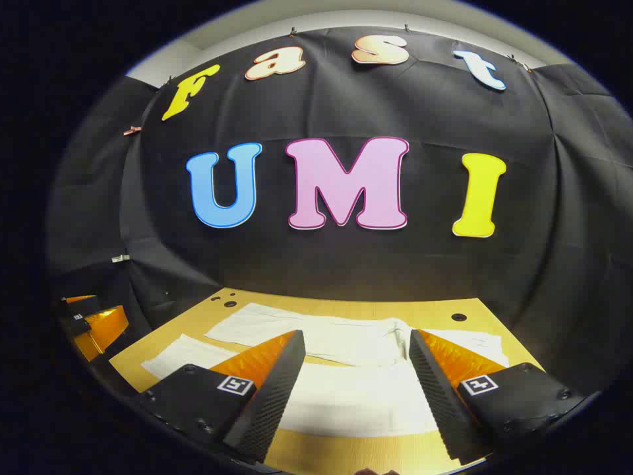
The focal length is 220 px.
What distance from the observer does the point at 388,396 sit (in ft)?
0.915

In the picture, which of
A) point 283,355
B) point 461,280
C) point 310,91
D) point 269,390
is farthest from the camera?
point 461,280

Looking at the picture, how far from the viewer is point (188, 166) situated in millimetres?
611

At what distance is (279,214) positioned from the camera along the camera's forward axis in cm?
66.7

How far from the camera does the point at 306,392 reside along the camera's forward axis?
317 millimetres

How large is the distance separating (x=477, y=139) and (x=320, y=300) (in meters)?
0.856

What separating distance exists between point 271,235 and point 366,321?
0.440 m

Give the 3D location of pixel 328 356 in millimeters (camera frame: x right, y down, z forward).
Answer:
(16, 332, 444)

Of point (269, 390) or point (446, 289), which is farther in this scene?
point (446, 289)

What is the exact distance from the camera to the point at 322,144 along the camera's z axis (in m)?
0.553

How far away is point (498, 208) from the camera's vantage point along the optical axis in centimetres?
49.7

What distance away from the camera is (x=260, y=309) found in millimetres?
727

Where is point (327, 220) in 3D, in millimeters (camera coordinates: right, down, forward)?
(32, -58, 638)

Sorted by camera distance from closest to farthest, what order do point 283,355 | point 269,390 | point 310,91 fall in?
1. point 269,390
2. point 283,355
3. point 310,91

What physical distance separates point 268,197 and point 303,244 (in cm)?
20.6

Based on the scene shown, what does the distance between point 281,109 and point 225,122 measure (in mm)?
209

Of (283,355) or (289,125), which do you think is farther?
(289,125)

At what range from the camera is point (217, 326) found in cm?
60.7

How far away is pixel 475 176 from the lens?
0.484 meters

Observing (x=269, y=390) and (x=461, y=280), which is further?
(x=461, y=280)

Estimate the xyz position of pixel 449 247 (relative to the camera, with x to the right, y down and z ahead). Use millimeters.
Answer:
(430, 34, 587)

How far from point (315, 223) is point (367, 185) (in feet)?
0.665

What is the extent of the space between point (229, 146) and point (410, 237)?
0.688 metres
